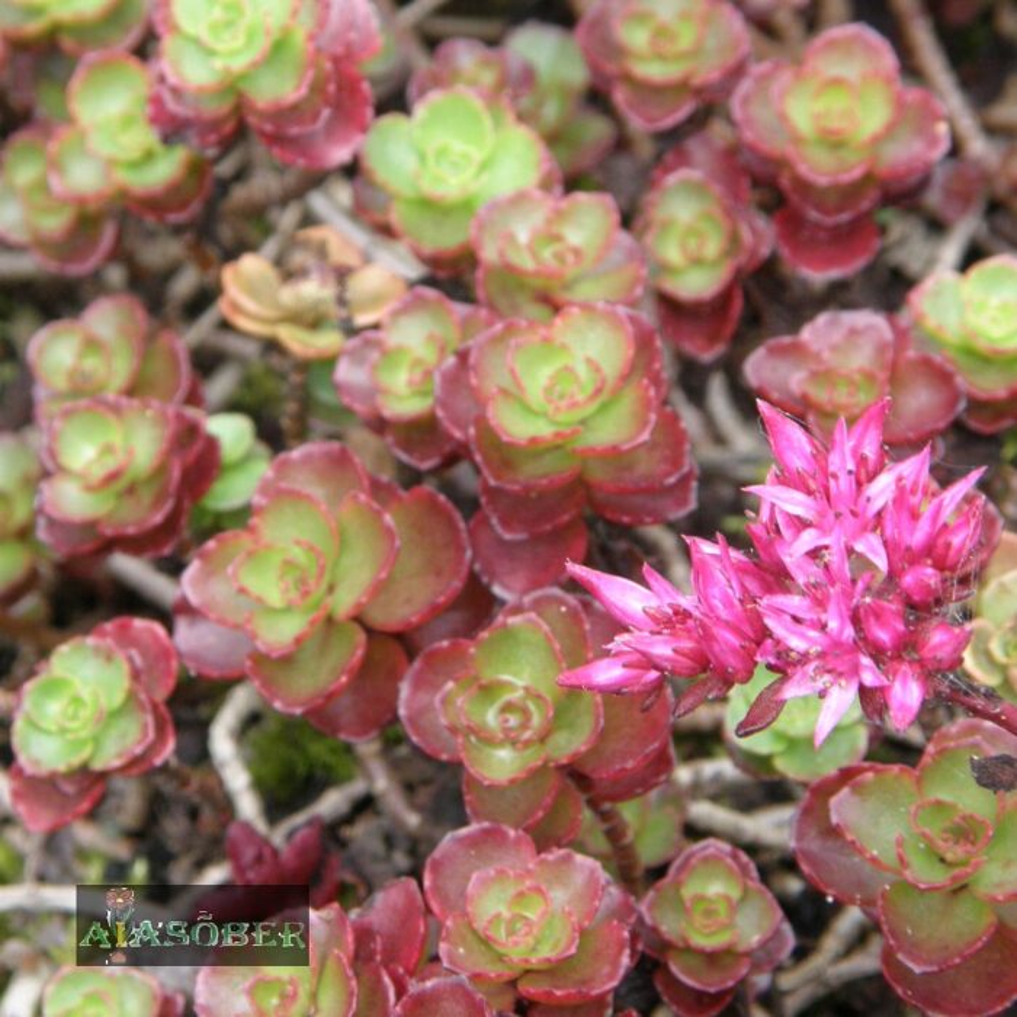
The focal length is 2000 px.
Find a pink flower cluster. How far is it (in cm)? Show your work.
Position in the image: (809, 586)
Opposite edges: (565, 685), (984, 507)
Apparent size = √((984 − 565)² + (685 − 507)²) = 455 px
Actual size ≈ 3.8 cm
Depth = focal length × actual size ÷ apparent size = 2000 × 3.8 ÷ 455 = 16.7 cm
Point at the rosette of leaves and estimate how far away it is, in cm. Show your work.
Position in the image: (321, 587)
Opposite edges: (223, 677), (420, 488)
Apparent size = √((420 − 223)² + (677 − 488)²) = 273 px
Actual size ≈ 2.8 cm
Depth = focal length × actual size ÷ apparent size = 2000 × 2.8 ÷ 273 = 20.5 cm
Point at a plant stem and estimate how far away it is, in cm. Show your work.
Position in the image: (613, 836)
Opposite edges: (581, 773), (642, 891)
Apparent size = √((642 − 581)² + (891 − 773)²) = 133 px
Actual size ≈ 1.3 cm
Depth = focal length × actual size ÷ apparent size = 2000 × 1.3 ÷ 133 = 19.5 cm
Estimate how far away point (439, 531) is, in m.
0.210
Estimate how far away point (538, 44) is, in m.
0.266
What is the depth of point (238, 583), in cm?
20.4
